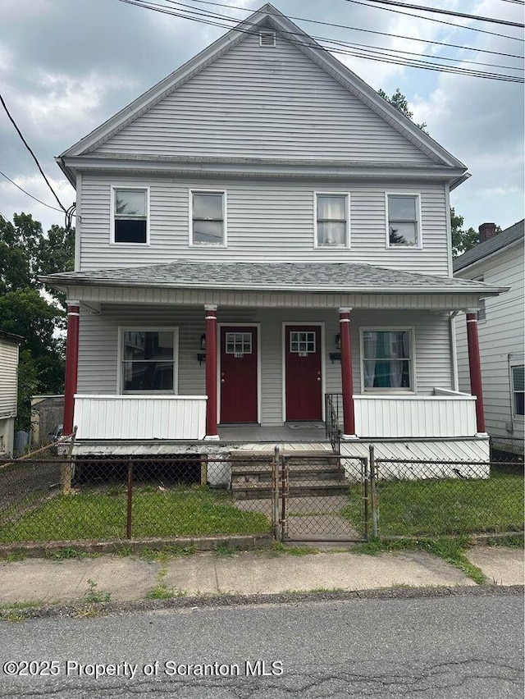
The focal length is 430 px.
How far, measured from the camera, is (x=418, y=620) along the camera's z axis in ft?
11.1

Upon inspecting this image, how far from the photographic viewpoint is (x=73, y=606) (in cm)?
358

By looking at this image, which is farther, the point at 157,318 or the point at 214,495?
the point at 157,318

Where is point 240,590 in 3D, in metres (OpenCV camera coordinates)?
(-0.19, 2.14, 3.83)

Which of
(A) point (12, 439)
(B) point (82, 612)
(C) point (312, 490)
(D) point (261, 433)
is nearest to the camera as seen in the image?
(B) point (82, 612)

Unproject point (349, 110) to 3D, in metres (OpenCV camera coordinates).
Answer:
(2.07, -5.66, 10.21)

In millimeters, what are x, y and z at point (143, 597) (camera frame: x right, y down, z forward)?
(-1018, 2132, 3705)

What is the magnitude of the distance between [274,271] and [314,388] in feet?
8.94

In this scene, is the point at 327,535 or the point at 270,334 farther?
the point at 270,334

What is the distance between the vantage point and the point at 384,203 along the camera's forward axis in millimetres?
10031

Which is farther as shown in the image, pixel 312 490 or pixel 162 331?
pixel 162 331

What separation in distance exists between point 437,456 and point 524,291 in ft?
18.2

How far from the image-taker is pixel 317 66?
1023cm

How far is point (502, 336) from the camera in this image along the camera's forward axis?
11789 mm

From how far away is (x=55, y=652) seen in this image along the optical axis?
295 centimetres

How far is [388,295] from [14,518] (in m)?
6.83

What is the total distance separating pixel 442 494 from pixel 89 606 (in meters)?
5.24

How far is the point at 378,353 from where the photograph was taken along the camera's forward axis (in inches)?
384

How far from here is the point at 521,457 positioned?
10.8m

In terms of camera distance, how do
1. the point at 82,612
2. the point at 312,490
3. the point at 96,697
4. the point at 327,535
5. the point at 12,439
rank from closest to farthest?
the point at 96,697, the point at 82,612, the point at 327,535, the point at 312,490, the point at 12,439

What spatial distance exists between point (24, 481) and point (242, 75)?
10.2 meters

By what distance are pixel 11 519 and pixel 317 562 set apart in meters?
4.02

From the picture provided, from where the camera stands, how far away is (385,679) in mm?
2674
